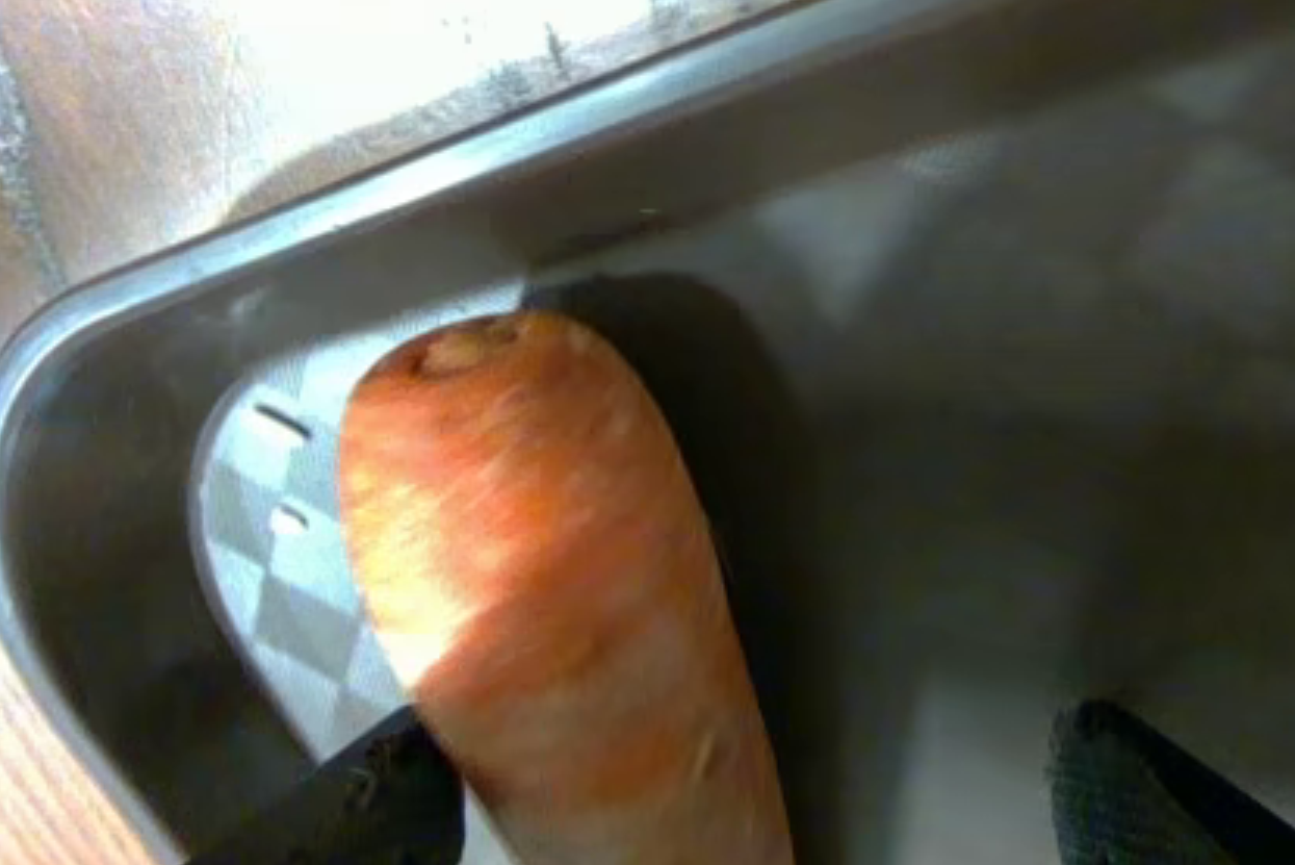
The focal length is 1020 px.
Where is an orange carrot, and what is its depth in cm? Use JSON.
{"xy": [528, 535], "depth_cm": 7.6}
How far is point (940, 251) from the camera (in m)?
0.080
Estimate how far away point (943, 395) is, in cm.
8.6
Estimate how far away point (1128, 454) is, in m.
0.084
